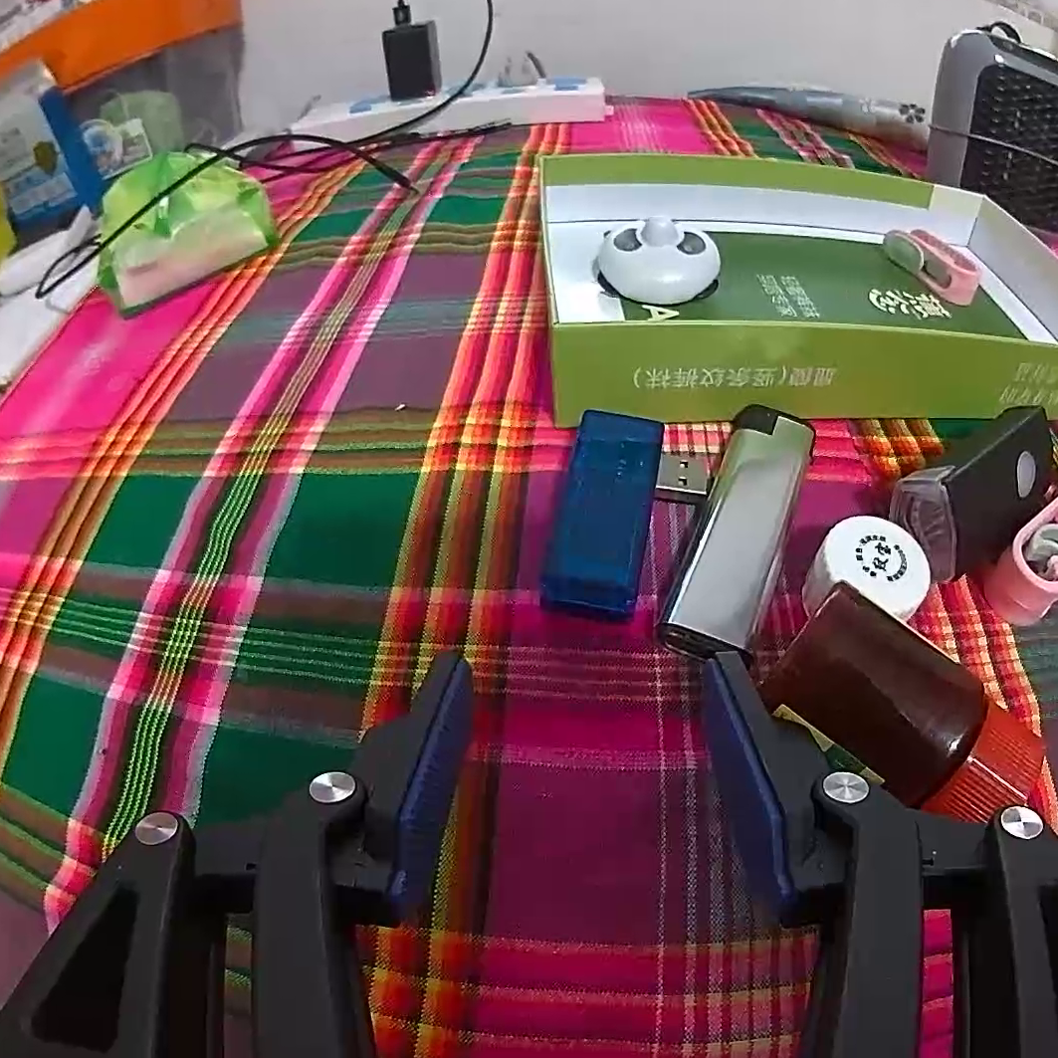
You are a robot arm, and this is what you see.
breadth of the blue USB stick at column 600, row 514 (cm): 2.1
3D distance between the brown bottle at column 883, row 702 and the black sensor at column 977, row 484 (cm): 7.3
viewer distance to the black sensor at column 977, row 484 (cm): 12.9
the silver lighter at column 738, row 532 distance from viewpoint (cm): 14.0
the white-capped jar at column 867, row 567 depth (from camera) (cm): 12.2
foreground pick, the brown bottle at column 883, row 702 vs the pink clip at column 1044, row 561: brown bottle
